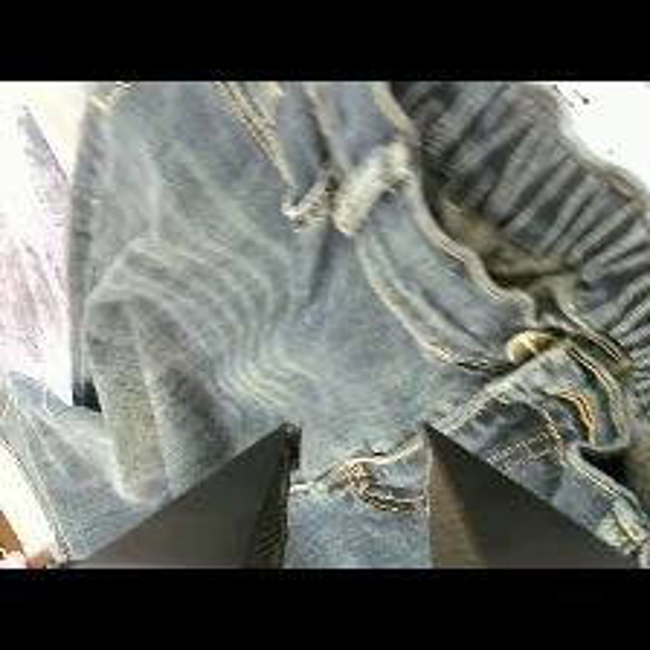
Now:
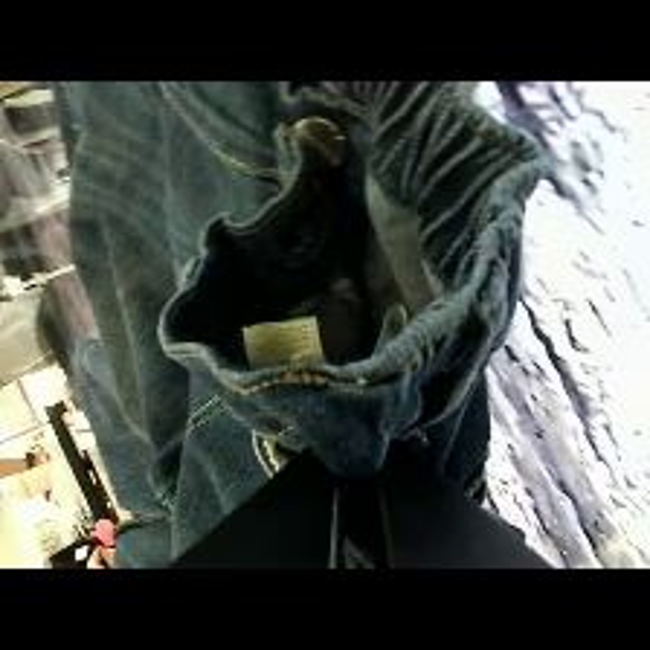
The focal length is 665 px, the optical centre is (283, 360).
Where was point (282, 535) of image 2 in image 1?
on the gripper
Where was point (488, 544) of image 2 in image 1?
on the gripper
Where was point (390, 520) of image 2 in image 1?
on the gripper
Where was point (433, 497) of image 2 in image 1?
on the gripper
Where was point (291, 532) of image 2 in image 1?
on the gripper
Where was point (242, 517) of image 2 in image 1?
on the gripper
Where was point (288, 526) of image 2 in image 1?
on the gripper
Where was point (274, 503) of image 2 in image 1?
on the gripper
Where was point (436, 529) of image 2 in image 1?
on the gripper
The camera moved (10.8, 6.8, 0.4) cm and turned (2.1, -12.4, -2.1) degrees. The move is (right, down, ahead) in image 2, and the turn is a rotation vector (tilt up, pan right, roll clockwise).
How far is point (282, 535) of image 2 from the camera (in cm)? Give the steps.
Same point in image 1: it moves with the camera, so can't triangulate
Estimated depth: about 10.8 cm
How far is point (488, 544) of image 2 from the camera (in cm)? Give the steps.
Same point in image 1: it moves with the camera, so can't triangulate
Estimated depth: about 10.5 cm
